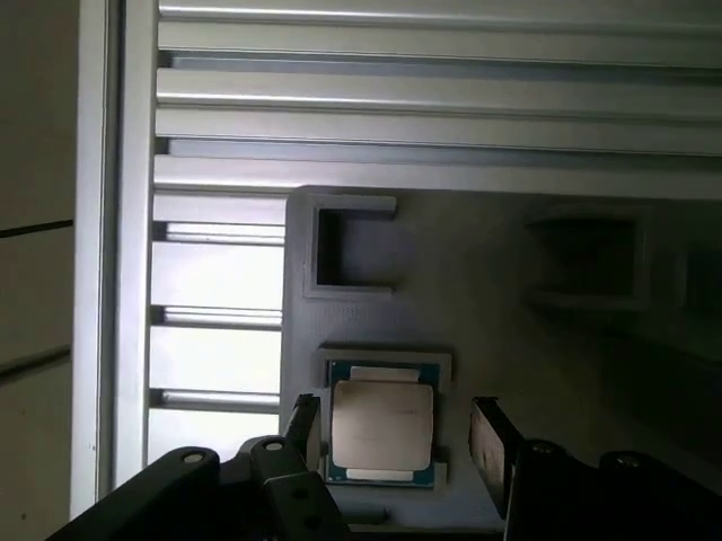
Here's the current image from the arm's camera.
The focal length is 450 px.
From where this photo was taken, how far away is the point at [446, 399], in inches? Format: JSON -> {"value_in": 7.9}
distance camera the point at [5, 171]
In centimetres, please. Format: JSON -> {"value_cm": 104.6}
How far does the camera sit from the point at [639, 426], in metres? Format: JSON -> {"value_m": 0.200}
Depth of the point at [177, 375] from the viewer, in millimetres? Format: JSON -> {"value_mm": 211}
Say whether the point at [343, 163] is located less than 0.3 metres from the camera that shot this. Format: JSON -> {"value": true}
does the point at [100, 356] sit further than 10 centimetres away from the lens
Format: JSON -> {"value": true}
